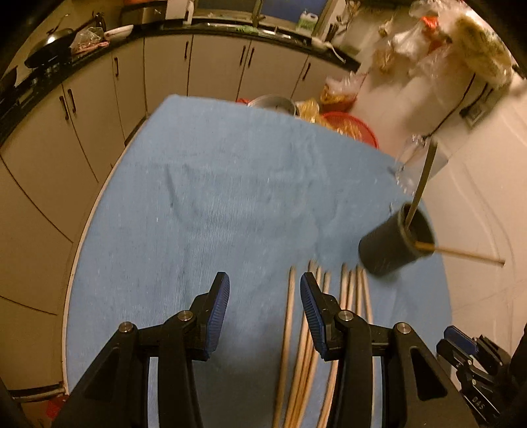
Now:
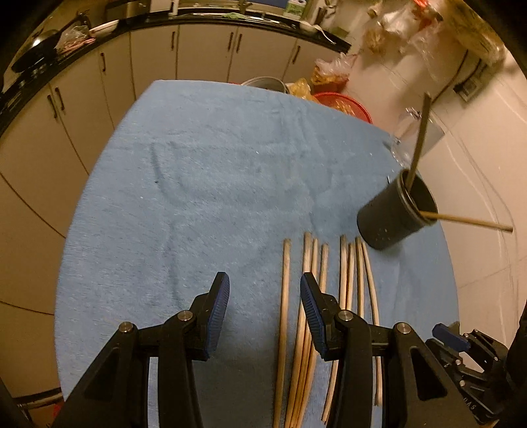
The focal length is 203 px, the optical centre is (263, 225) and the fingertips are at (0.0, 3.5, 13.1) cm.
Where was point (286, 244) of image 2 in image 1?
[291, 271]
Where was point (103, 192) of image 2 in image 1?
[118, 210]
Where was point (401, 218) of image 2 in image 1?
[399, 249]
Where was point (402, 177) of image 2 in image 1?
[403, 212]
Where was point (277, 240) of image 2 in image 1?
[283, 268]
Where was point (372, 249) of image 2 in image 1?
[371, 275]
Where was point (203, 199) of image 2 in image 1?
[216, 225]
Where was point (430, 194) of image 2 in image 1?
[429, 226]
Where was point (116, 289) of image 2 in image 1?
[132, 306]
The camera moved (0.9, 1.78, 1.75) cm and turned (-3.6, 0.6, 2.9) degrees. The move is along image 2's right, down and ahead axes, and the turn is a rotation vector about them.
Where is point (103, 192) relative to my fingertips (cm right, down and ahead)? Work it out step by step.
Same point in image 1: (118, 210)
Lens distortion: too large to triangulate
Depth by eye ≈ 19.3 cm
Right of the camera ≈ -20.1 cm
Down from the camera ≈ -4.3 cm
Offset = (right, down, depth) − fingertips = (-20.1, -4.3, 19.3) − (0.0, 3.5, 13.1) = (-20.1, -7.8, 6.2) cm
Between the fingers? no
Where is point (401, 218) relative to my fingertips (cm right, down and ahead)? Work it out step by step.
Same point in image 1: (399, 249)
Lens distortion: too large to triangulate
Depth by eye ≈ 19.9 cm
Right of the camera ≈ 16.3 cm
Down from the camera ≈ -0.9 cm
Offset = (right, down, depth) − fingertips = (16.3, -0.9, 19.9) − (0.0, 3.5, 13.1) = (16.3, -4.4, 6.8) cm
Between the fingers? no
